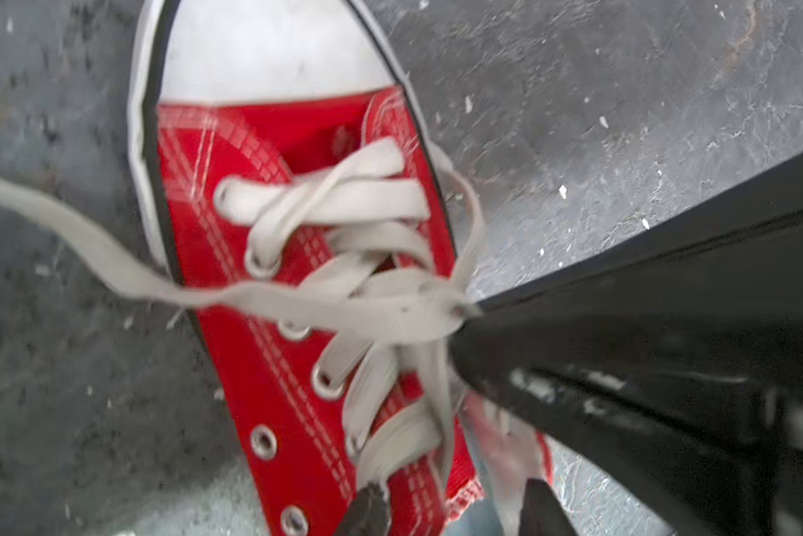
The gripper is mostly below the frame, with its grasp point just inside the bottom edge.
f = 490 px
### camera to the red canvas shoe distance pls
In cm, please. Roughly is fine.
~14cm

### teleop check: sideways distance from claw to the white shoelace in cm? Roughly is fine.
1cm left

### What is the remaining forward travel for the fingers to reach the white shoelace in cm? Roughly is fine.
~2cm

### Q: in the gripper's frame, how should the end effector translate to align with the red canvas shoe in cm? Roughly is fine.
5cm left, 6cm up

